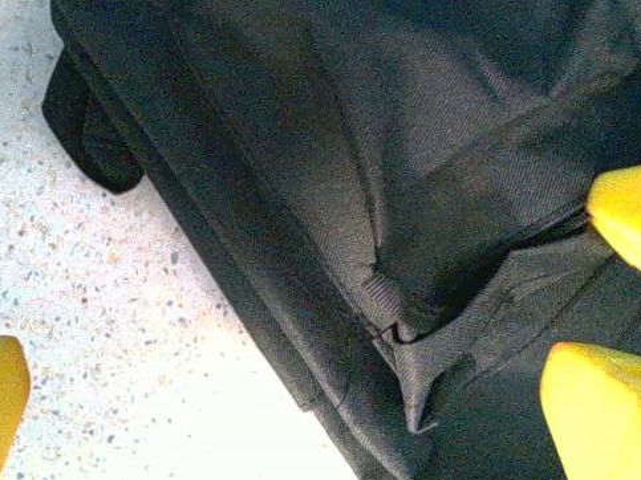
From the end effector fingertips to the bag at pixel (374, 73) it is 4 in.
